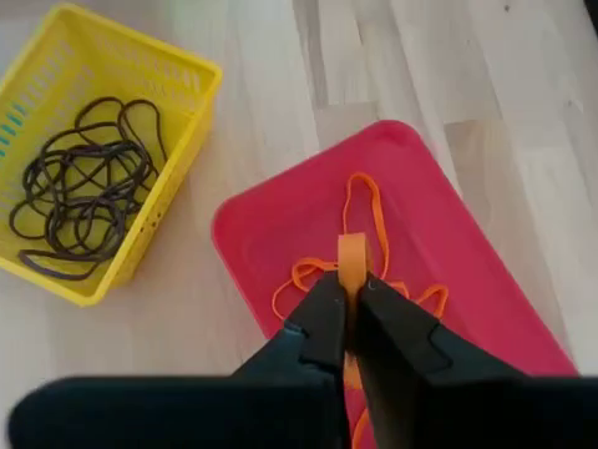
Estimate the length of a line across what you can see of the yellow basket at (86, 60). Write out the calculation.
True size ≈ 15.1 cm
Edge pixels: (6, 269), (134, 32)
Size in pixels = √((134 − 6)² + (269 − 32)²) = 269 px
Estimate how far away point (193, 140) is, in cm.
24.1
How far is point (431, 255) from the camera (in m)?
0.27
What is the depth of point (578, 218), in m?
0.29
